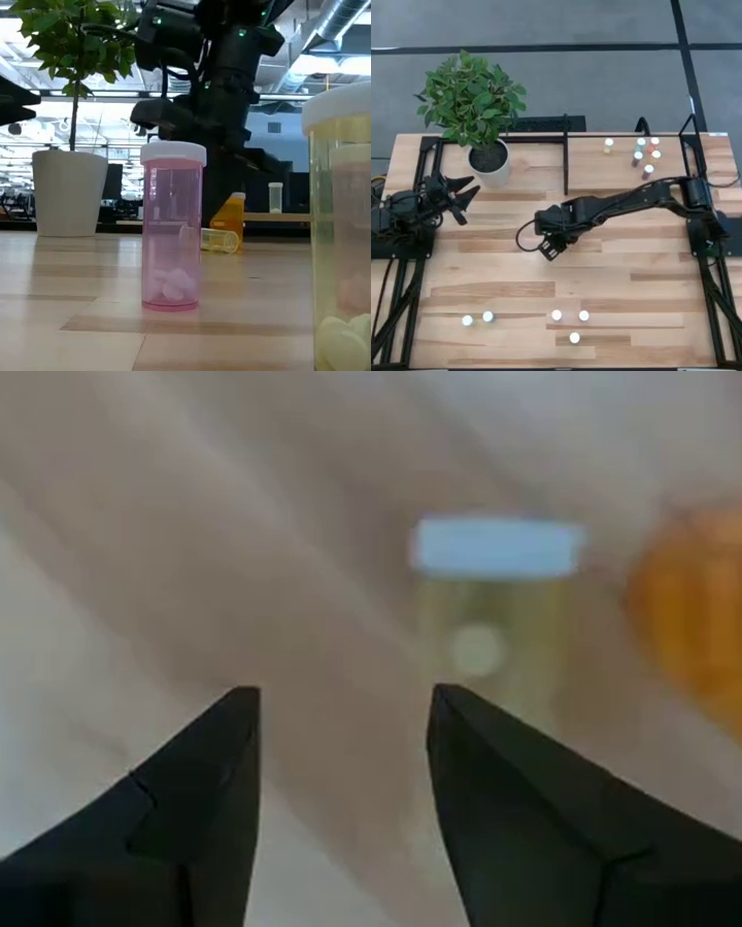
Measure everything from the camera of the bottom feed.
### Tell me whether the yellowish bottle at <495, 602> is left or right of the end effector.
right

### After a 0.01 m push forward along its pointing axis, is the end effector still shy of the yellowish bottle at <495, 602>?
yep

